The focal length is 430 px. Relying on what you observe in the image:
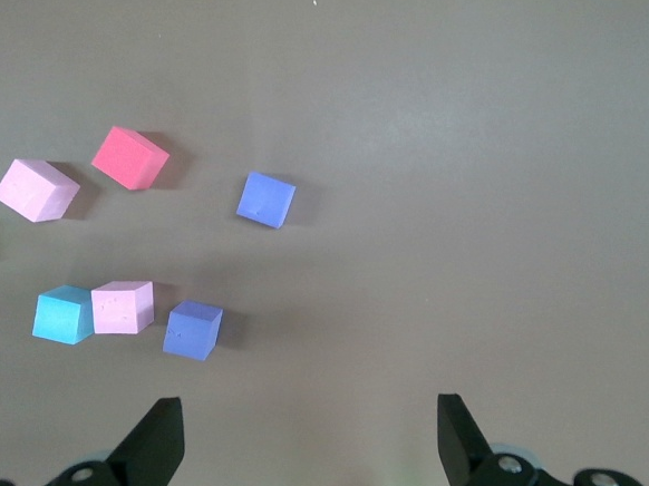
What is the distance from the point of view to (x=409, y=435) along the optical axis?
68.1 centimetres

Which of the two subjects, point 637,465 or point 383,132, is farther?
point 637,465

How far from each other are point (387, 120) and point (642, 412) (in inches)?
24.19

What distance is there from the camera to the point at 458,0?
1.930ft

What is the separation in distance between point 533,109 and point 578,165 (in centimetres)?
10.6

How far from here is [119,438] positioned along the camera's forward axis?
2.281ft

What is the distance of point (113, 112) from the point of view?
624 mm

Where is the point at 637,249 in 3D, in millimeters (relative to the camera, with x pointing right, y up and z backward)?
(471, -9, -628)

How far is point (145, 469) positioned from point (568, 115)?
2.212 feet

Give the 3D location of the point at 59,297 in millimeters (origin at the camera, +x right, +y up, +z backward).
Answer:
(-372, -76, -614)

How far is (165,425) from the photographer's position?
135 millimetres

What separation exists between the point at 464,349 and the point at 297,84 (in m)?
0.47

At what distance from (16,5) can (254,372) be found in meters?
0.62

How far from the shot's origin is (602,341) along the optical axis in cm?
65.0

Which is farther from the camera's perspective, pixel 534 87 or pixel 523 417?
pixel 523 417

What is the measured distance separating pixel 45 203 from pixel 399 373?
22.05 inches

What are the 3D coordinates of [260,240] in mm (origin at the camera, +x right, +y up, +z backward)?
(-95, 4, -645)

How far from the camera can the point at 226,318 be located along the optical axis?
26.11 inches

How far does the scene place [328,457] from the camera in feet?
2.27

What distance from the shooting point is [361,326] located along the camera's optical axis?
2.159 feet
